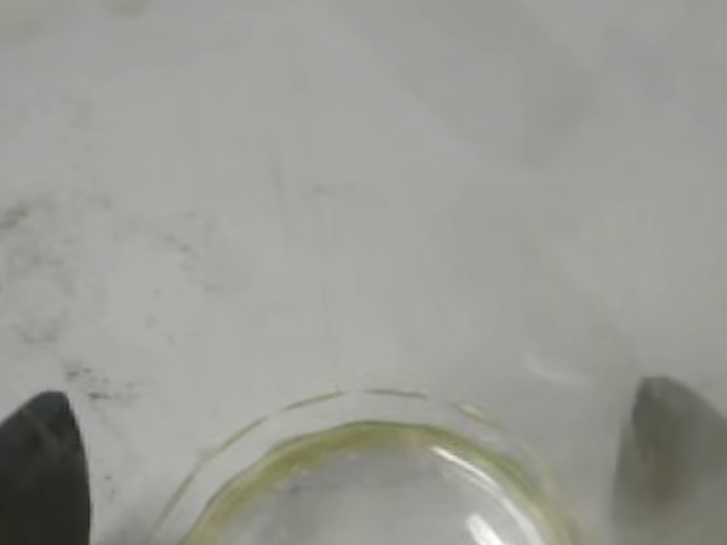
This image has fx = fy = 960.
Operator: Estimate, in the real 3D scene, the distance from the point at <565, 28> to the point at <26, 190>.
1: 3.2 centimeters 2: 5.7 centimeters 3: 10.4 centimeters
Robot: 3
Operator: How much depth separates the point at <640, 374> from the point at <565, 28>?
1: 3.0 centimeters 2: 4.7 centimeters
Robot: 2
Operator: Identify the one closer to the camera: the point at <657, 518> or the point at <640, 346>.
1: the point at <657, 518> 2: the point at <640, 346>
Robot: 1
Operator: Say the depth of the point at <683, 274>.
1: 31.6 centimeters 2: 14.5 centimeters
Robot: 2
